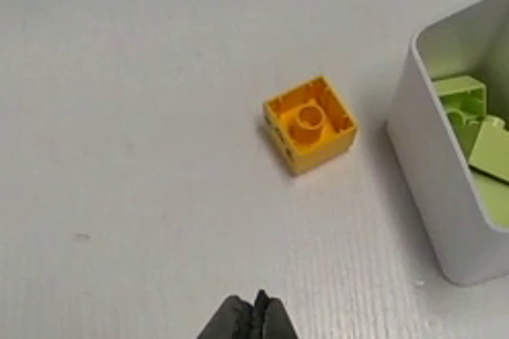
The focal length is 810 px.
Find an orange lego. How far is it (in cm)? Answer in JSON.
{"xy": [312, 128], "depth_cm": 36.3}
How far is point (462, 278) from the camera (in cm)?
35.4
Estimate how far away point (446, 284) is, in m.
0.363
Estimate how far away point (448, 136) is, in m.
0.312
